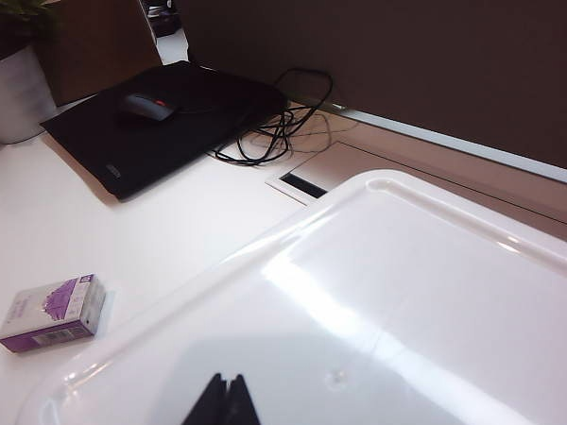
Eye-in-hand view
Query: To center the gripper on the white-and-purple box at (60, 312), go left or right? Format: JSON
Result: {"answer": "left"}
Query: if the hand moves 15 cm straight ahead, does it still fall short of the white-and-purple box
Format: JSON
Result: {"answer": true}
